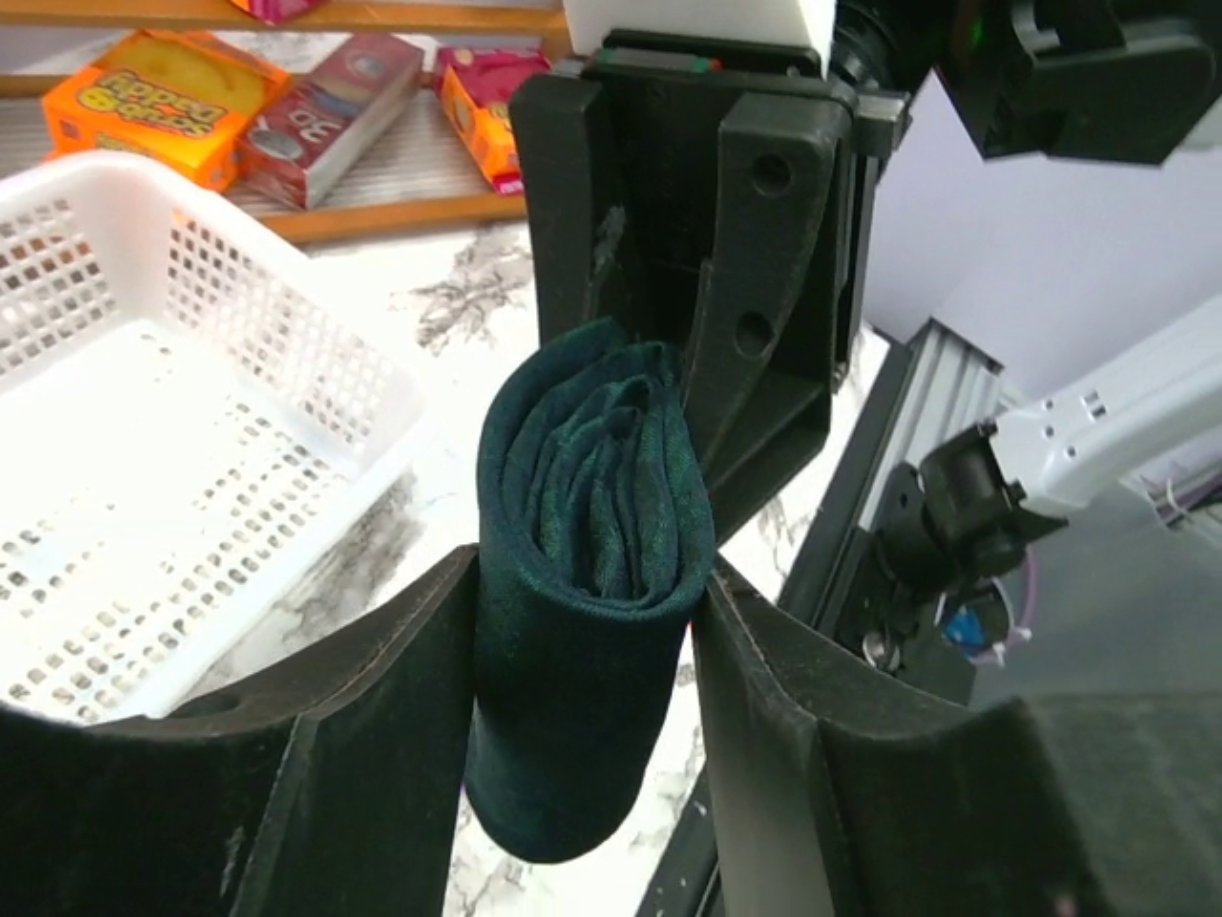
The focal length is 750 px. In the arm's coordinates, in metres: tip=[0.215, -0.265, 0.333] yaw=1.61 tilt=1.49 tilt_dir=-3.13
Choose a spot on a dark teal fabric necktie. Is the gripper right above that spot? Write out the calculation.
Dark teal fabric necktie: pixel (596, 516)
Spot straight below the gripper: (417, 825)
Offset right in the image ≈ -0.003 m
Offset up in the image ≈ 0.000 m
Image right, in the arm's axes = (cos(yaw), sin(yaw)) = (cos(1.61), sin(1.61)) = (-0.039, 0.999)
Image up, in the arm's axes = (-sin(yaw), cos(yaw)) = (-0.999, -0.039)
Move = offset right × image right + offset up × image up = -0.003 × (-0.039, 0.999) + 0.000 × (-0.999, -0.039) = (0.000, -0.003) m
New position = tip + move = (0.215, -0.265) + (0.000, -0.003) = (0.215, -0.268) m
Length of the move = √(0.000² + (-0.003)²) = 0.003 m
Lined up (within 0.02 m)? 0.003 < 0.02, so yes
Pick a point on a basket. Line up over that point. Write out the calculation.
Basket: pixel (205, 425)
Spot straight below the gripper: (417, 825)
Offset right in the image ≈ -0.166 m
Offset up in the image ≈ 0.219 m
Image right, in the arm's axes = (cos(yaw), sin(yaw)) = (cos(1.61), sin(1.61)) = (-0.039, 0.999)
Image up, in the arm's axes = (-sin(yaw), cos(yaw)) = (-0.999, -0.039)
Move = offset right × image right + offset up × image up = -0.166 × (-0.039, 0.999) + 0.219 × (-0.999, -0.039) = (-0.212, -0.174) m
New position = tip + move = (0.215, -0.265) + (-0.212, -0.174) = (0.003, -0.439) m
Length of the move = √((-0.212)² + (-0.174)²) = 0.274 m
Lined up before the move (within 0.02 m)? 0.274 ≥ 0.02, so no
